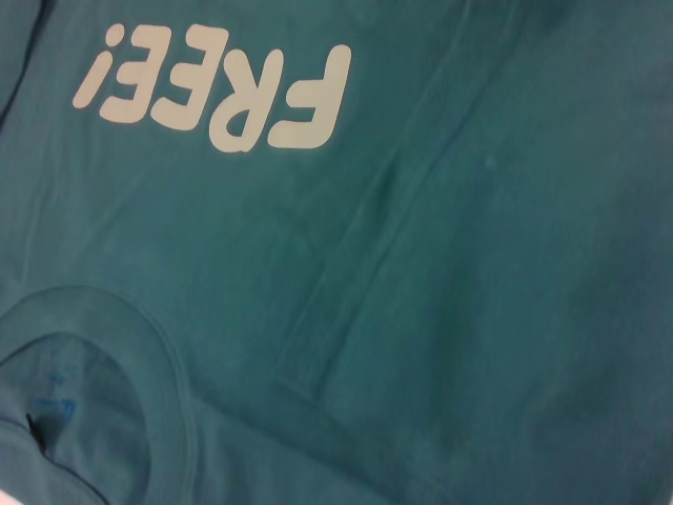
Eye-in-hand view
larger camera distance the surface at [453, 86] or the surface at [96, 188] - the surface at [96, 188]
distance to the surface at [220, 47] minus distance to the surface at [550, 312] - 0.112 meters
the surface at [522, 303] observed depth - 0.209 meters
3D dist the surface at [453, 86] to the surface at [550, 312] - 0.096 meters
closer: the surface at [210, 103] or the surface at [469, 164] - the surface at [469, 164]
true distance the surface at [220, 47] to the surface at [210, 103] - 0.030 meters
